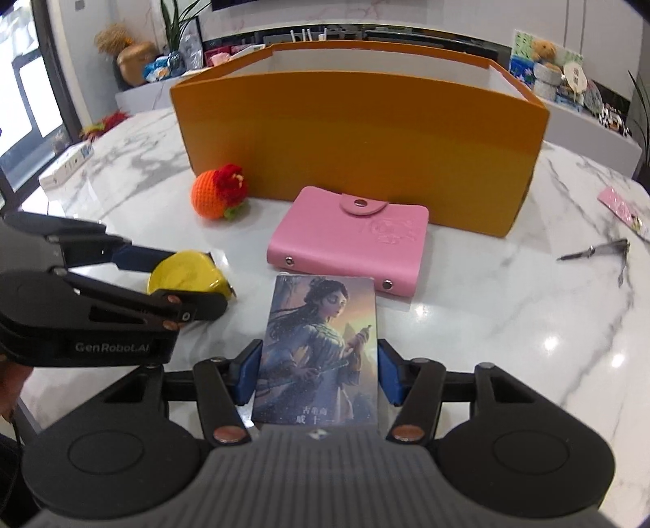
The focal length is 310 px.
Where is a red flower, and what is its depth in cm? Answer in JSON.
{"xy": [219, 190], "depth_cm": 22.8}
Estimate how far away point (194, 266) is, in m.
0.193
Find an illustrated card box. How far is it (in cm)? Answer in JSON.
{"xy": [319, 349], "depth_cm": 12.9}
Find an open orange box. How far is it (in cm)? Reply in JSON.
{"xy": [358, 137], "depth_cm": 19.9}
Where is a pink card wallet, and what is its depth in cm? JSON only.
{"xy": [349, 240], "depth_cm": 20.0}
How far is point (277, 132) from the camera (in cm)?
21.4
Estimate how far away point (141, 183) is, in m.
0.327
